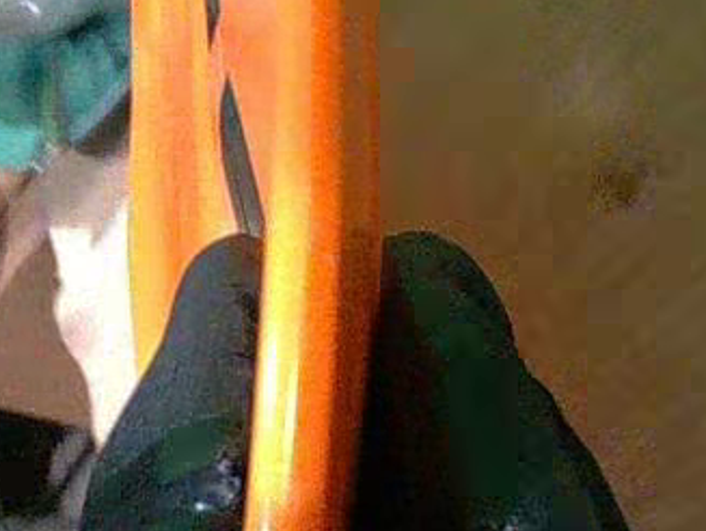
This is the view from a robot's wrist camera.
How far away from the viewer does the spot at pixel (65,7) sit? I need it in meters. About 0.346 m from the camera.
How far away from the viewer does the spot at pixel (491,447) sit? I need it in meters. Maybe 0.065 m.
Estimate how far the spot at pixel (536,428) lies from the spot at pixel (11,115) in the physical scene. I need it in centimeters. Around 37.2 cm, point to point.
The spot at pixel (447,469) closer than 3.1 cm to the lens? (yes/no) No.
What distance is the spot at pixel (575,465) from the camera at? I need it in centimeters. About 6.7 cm from the camera.
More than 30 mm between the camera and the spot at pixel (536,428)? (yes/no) Yes.
